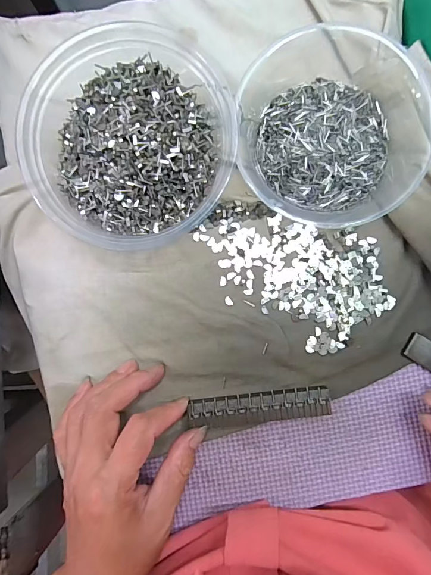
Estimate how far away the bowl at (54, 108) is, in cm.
23.4
